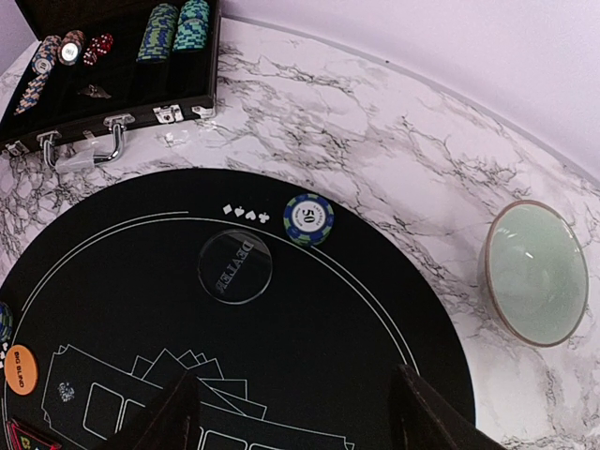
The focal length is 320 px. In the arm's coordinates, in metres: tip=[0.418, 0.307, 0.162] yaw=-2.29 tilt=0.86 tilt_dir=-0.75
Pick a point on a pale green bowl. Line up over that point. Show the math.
Pale green bowl: at (534, 267)
Spot straight below the gripper: (288, 367)
Gap right in the image: about 0.222 m
Gap up in the image: about 0.062 m
Image right, in the arm's axes = (cos(yaw), sin(yaw)) = (cos(-2.29), sin(-2.29)) = (-0.659, -0.752)
Image up, in the arm's axes = (-sin(yaw), cos(yaw)) = (0.752, -0.659)
Move = gap right * image right + gap up * image up = 0.222 * (-0.659, -0.752) + 0.062 * (0.752, -0.659) = (-0.100, -0.208) m
Target = tip + move = (0.418, 0.307) + (-0.100, -0.208) = (0.318, 0.099) m
Distance to move = sqrt((-0.100)^2 + (-0.208)^2) = 0.231 m
Lined up before moving (within 0.02 m)? 0.231 >= 0.02, so no
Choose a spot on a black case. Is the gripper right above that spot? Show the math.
Black case: at (144, 91)
Spot straight below the gripper: (288, 367)
Gap right in the image: about -0.152 m
Gap up in the image: about 0.262 m
Image right, in the arm's axes = (cos(yaw), sin(yaw)) = (cos(-2.29), sin(-2.29)) = (-0.659, -0.752)
Image up, in the arm's axes = (-sin(yaw), cos(yaw)) = (0.752, -0.659)
Move = gap right * image right + gap up * image up = -0.152 * (-0.659, -0.752) + 0.262 * (0.752, -0.659) = (0.297, -0.058) m
Target = tip + move = (0.418, 0.307) + (0.297, -0.058) = (0.715, 0.249) m
Distance to move = sqrt(0.297^2 + (-0.058)^2) = 0.303 m
Lined up (within 0.02 m)? 0.303 >= 0.02, so no
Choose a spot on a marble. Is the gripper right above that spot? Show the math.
Marble: at (322, 119)
Spot straight below the gripper: (288, 367)
Gap right in the image: about 0.037 m
Gap up in the image: about 0.233 m
Image right, in the arm's axes = (cos(yaw), sin(yaw)) = (cos(-2.29), sin(-2.29)) = (-0.659, -0.752)
Image up, in the arm's axes = (-sin(yaw), cos(yaw)) = (0.752, -0.659)
Move = gap right * image right + gap up * image up = 0.037 * (-0.659, -0.752) + 0.233 * (0.752, -0.659) = (0.151, -0.181) m
Target = tip + move = (0.418, 0.307) + (0.151, -0.181) = (0.569, 0.126) m
Distance to move = sqrt(0.151^2 + (-0.181)^2) = 0.236 m
Lined up (within 0.02 m)? 0.236 >= 0.02, so no
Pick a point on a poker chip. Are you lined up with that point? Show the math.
Poker chip: at (309, 216)
Spot straight below the gripper: (288, 367)
Gap right in the image: about 0.018 m
Gap up in the image: about 0.117 m
Image right, in the arm's axes = (cos(yaw), sin(yaw)) = (cos(-2.29), sin(-2.29)) = (-0.659, -0.752)
Image up, in the arm's axes = (-sin(yaw), cos(yaw)) = (0.752, -0.659)
Move = gap right * image right + gap up * image up = 0.018 * (-0.659, -0.752) + 0.117 * (0.752, -0.659) = (0.076, -0.091) m
Target = tip + move = (0.418, 0.307) + (0.076, -0.091) = (0.494, 0.216) m
Distance to move = sqrt(0.076^2 + (-0.091)^2) = 0.119 m
Lined up (within 0.02 m)? 0.119 >= 0.02, so no
